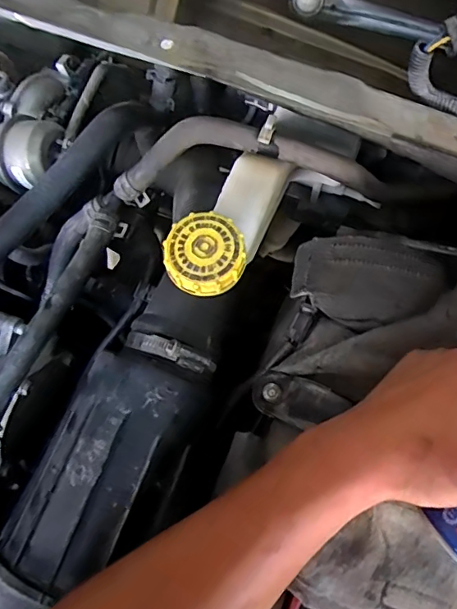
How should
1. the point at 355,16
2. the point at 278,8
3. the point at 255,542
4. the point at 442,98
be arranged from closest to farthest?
1. the point at 255,542
2. the point at 442,98
3. the point at 355,16
4. the point at 278,8

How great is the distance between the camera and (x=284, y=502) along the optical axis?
0.893 feet

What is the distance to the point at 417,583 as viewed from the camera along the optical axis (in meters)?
0.309

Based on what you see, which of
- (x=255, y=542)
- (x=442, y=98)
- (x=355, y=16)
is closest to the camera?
(x=255, y=542)

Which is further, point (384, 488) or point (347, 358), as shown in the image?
point (347, 358)

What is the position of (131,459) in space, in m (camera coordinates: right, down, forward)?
(-0.064, 0.102, 0.334)

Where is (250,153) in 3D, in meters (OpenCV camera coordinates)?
(0.016, -0.111, 0.350)

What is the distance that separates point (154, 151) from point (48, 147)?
0.458ft

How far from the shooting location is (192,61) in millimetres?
303

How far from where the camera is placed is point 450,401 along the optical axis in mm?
270

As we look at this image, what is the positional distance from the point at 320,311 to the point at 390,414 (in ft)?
0.353

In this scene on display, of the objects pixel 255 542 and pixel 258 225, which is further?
pixel 258 225

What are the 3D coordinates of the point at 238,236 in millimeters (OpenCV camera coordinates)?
(6, -43, 310)

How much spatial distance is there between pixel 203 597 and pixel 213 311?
7.85 inches

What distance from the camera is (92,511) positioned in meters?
0.324

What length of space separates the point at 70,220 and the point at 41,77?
7.99 inches

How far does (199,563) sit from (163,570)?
0.065 feet

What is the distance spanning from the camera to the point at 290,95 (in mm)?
298

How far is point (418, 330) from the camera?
336mm

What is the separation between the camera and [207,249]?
307 millimetres

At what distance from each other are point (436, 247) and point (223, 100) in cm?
32.3

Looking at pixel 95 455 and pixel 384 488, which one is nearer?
pixel 384 488

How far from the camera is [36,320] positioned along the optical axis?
349mm
